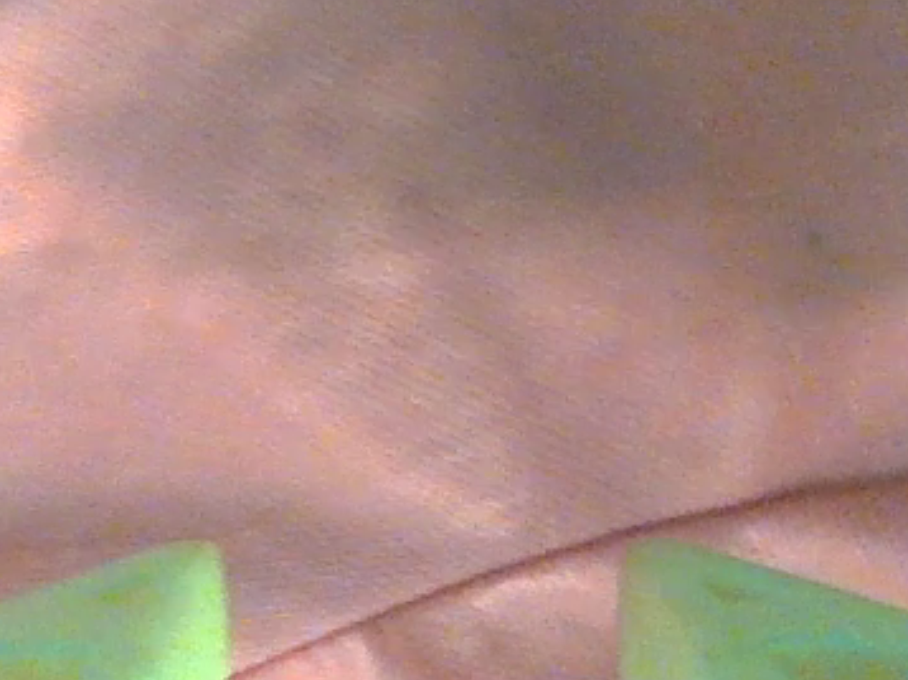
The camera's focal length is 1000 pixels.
To line the gripper up with the cloth at (412, 105) in its own frame, it must move 28 mm up.
Centering the tool tip on the cloth at (412, 105) calls for a sideways translation of 1 mm to the left.
The cloth at (412, 105) sits 130 mm from the camera.
